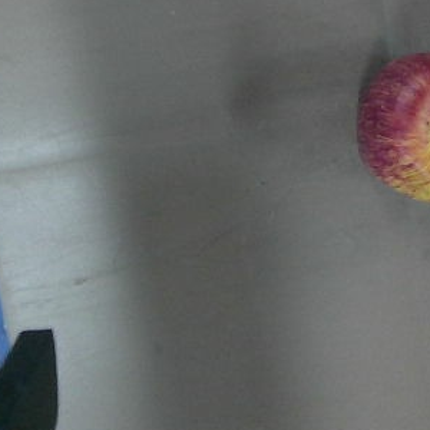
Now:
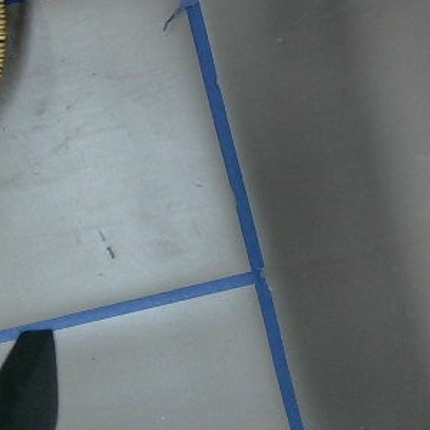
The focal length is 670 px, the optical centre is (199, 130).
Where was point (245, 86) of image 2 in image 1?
[37, 333]
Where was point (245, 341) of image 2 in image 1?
out of view
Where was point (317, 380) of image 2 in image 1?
out of view
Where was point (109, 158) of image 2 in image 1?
out of view
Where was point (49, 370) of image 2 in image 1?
on the gripper
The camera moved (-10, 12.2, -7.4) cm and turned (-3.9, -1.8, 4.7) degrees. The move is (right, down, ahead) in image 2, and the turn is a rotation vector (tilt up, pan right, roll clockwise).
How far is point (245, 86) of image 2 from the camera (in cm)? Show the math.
Match in image 1: (37, 333)
Lens distortion: small
Corrected for the turn = (37, 333) rotated by (3.9, 1.8, -4.7) degrees = (77, 294)
Shift in y = 294 - 86 = 208 px
Pixels from centre = 294 - 130 = 164 px
Depth = (focal length * move down - pixels from centre * move ahead) / shift = (670 * 12.2 - 164 * (-7.4)) / 208 = (8174 - (-1213.6)) / 208 = 9387.6 / 208 = 45.1 cm
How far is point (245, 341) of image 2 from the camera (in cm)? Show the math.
Match in image 1: out of view, so can't triangulate
Depth ~ 48.8 cm
